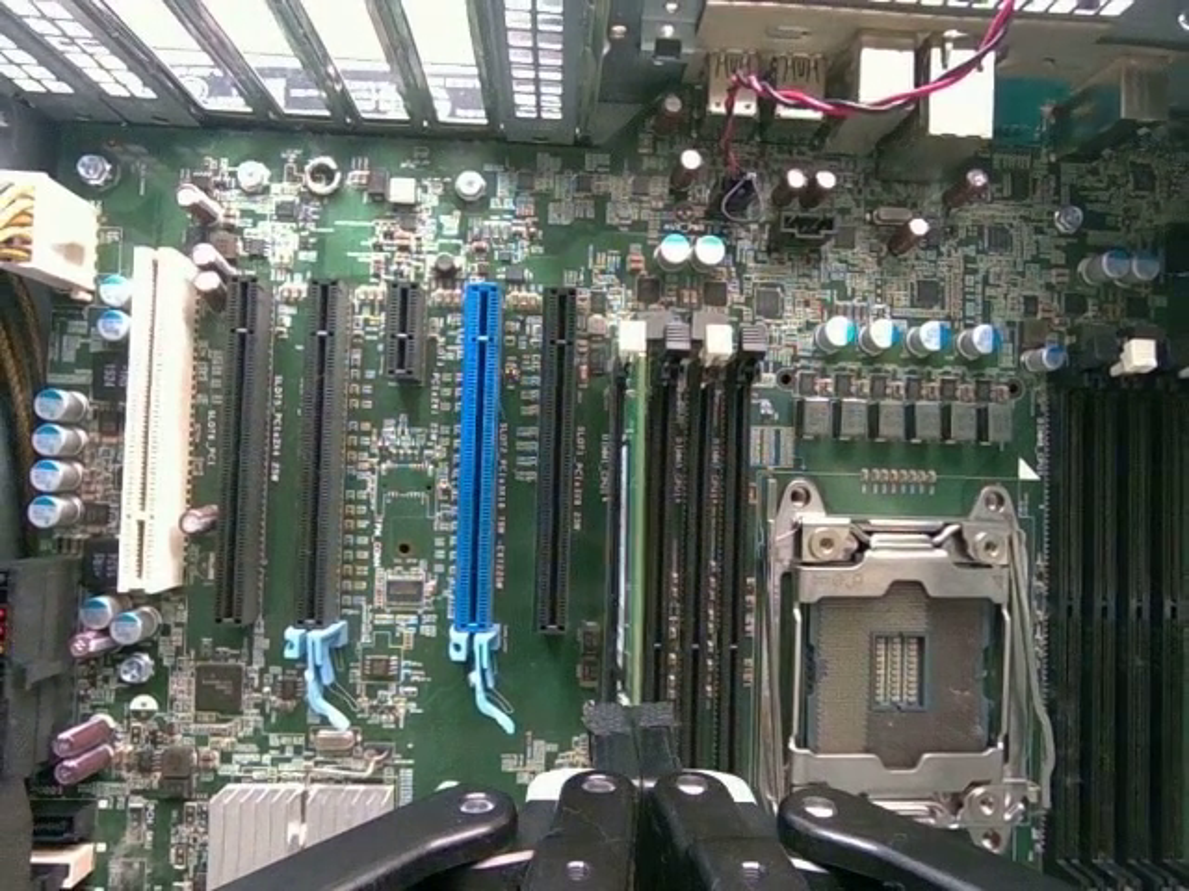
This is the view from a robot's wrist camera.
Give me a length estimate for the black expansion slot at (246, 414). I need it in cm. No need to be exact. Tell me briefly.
The length of the black expansion slot at (246, 414) is about 9 centimetres.
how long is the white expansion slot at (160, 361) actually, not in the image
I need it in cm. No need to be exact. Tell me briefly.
Judging from the image, the white expansion slot at (160, 361) is about 9 centimetres long.
